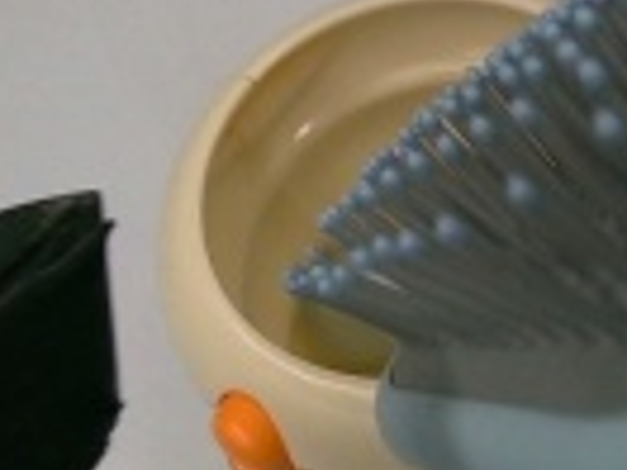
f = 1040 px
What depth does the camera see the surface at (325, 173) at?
Around 214 millimetres.
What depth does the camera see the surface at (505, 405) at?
Around 88 millimetres.
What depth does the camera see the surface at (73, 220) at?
Around 88 millimetres.
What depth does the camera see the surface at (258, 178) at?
Around 204 millimetres.
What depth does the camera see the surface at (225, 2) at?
Around 352 millimetres.
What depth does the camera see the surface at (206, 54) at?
Around 344 millimetres.
